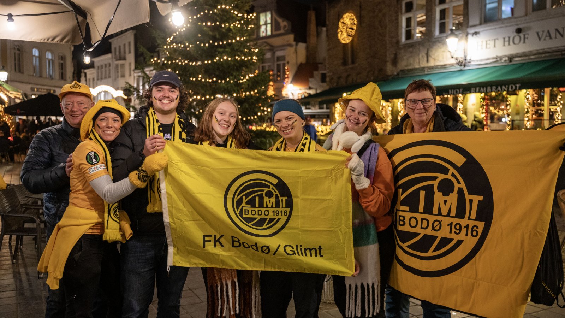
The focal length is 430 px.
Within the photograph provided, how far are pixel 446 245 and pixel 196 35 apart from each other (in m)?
12.2

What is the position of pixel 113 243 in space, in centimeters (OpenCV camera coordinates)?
(-131, 65, 331)

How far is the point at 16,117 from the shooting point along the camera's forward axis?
3406 centimetres

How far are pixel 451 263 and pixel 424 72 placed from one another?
1499 centimetres

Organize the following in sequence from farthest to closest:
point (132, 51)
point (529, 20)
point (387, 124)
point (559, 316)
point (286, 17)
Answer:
1. point (132, 51)
2. point (286, 17)
3. point (387, 124)
4. point (529, 20)
5. point (559, 316)

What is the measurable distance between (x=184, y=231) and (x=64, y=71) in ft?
156

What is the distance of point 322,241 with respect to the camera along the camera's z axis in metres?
3.11

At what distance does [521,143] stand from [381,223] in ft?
3.60

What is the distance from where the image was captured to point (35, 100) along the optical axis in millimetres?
13703

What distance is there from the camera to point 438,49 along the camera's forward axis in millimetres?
16438

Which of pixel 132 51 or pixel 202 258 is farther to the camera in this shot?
pixel 132 51

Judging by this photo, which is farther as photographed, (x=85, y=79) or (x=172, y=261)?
(x=85, y=79)

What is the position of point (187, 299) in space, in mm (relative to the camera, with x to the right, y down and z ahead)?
(-1081, 1600, 4875)

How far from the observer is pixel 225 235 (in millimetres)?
3193

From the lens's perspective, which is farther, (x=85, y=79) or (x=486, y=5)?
(x=85, y=79)

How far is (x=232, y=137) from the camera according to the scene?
344 cm

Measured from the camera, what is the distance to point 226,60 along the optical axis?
43.9ft

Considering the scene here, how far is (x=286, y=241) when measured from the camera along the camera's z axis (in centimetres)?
314

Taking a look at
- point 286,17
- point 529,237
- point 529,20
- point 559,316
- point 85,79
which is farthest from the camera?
point 85,79

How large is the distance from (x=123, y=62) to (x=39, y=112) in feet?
138

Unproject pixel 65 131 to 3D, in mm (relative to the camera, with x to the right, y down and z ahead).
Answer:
(-1888, -241, 3723)

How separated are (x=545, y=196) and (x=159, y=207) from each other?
2677 millimetres

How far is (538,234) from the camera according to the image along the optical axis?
283cm
